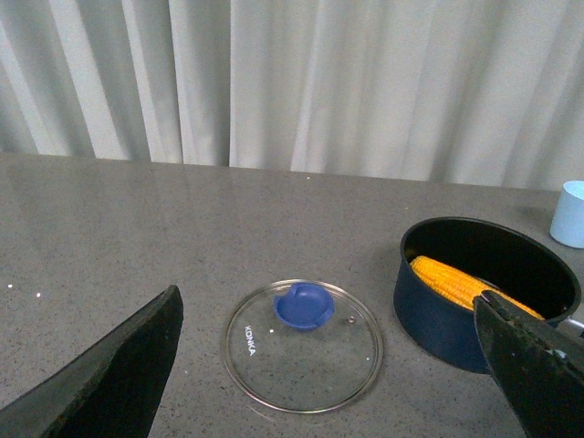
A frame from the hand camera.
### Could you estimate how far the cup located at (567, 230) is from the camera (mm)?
about 541 millimeters

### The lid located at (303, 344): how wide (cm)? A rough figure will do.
about 17 centimeters

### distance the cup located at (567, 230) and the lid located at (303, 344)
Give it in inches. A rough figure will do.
about 18 inches

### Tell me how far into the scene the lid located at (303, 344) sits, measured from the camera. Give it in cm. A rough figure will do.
about 38 centimeters

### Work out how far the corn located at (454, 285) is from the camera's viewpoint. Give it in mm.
about 377 millimeters

